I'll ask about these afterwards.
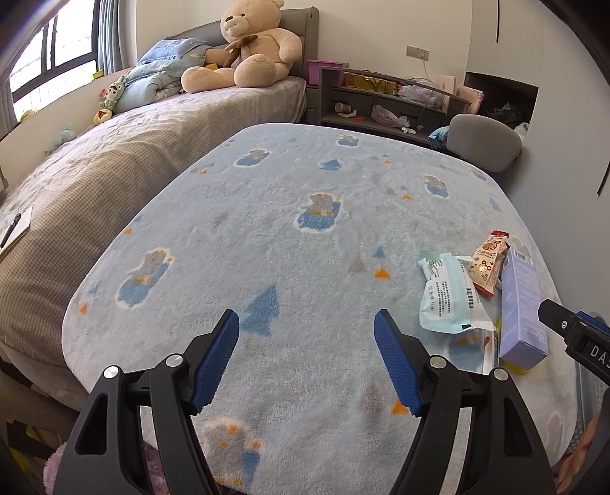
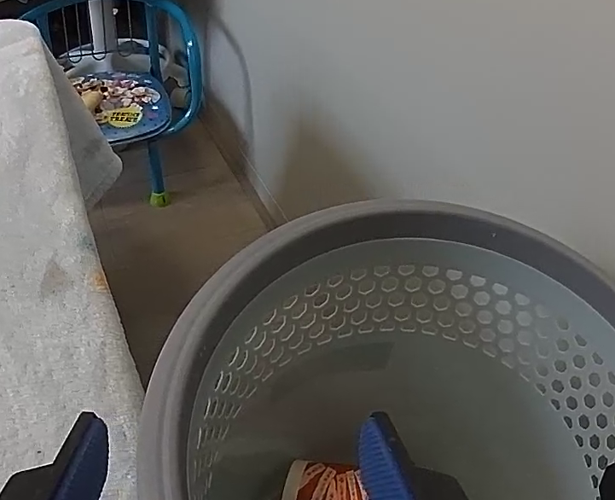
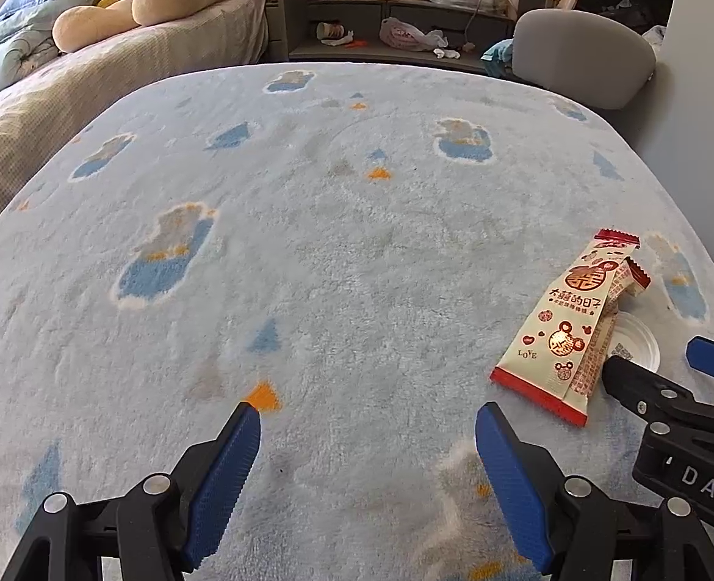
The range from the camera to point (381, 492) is 0.121 m.
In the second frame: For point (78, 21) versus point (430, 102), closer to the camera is point (430, 102).
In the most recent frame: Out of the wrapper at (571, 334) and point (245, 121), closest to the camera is the wrapper at (571, 334).
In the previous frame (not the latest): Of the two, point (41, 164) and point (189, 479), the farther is point (41, 164).
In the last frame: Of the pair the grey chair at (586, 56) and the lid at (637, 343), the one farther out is the grey chair.
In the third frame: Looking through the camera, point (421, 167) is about 0.259 m away.
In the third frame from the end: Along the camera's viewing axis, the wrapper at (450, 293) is 0.180 m out.
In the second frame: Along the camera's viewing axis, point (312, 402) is 0.335 m out.
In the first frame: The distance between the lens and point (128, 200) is 0.379 m.
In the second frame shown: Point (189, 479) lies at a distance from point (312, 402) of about 0.186 m.
